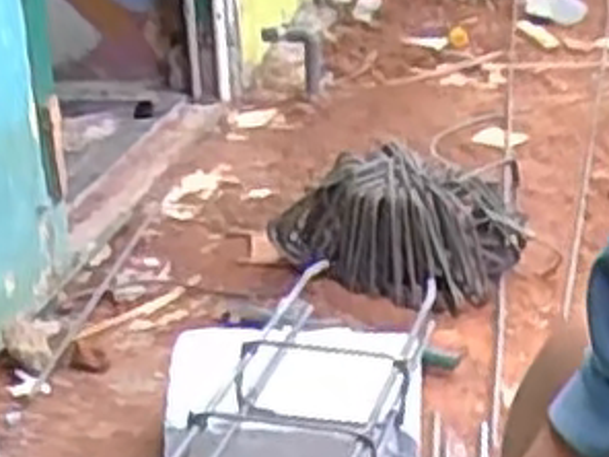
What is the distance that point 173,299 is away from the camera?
1594mm

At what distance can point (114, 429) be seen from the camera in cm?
131.4

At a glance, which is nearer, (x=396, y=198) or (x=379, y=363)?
(x=379, y=363)

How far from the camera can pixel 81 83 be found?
254.0 cm

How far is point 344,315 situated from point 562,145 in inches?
31.30

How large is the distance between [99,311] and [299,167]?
59.4 centimetres

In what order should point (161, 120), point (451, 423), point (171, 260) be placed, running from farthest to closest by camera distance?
point (161, 120)
point (171, 260)
point (451, 423)

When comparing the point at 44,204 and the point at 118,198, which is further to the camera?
the point at 118,198

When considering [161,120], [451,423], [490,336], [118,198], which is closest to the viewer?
[451,423]

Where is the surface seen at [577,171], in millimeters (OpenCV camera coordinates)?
(428, -89, 1996)

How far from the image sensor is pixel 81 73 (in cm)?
253.9

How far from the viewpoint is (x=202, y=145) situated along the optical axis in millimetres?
2141

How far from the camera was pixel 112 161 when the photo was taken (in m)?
2.059

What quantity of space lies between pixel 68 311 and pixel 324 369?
1.725 feet

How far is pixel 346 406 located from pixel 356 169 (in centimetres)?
47.2

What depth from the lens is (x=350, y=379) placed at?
1.120m

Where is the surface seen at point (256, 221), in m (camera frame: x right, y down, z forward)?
(-0.068, -0.010, 1.835)

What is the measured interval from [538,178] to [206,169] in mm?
519

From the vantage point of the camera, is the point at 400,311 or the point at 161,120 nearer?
the point at 400,311

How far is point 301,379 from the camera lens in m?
1.123

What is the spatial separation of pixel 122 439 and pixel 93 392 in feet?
0.314

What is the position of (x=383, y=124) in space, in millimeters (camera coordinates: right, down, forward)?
(140, -183, 2266)

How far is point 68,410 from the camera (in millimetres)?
1344
